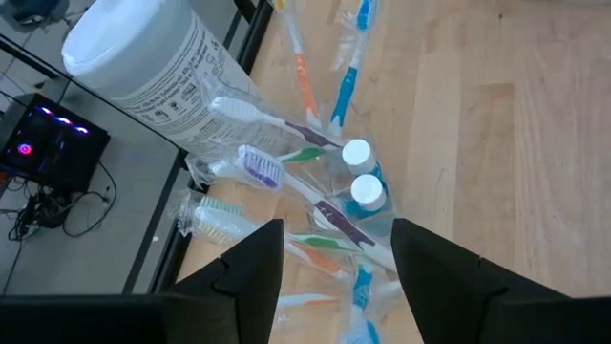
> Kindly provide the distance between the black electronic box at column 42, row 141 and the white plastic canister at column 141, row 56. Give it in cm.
223.4 cm
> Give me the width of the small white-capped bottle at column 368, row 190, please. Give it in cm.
2.2 cm
